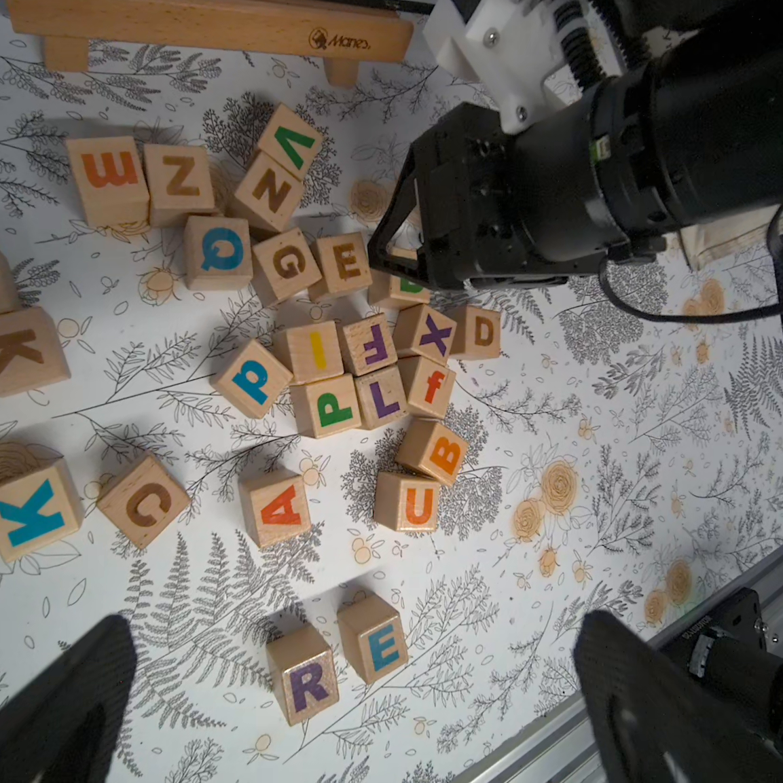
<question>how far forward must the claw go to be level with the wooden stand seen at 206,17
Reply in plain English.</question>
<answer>Along the tool axis, the wooden stand seen at 206,17 sits beyond the tool tip by 192 millimetres.</answer>
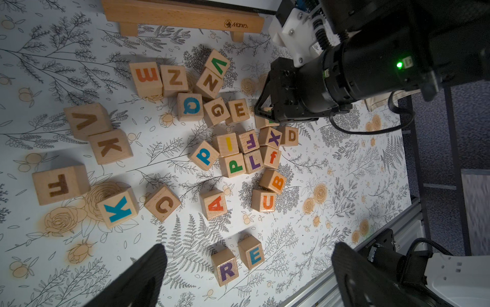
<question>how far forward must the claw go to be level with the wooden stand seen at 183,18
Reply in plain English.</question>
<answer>Along the tool axis, the wooden stand seen at 183,18 sits beyond the tool tip by 186 millimetres.</answer>
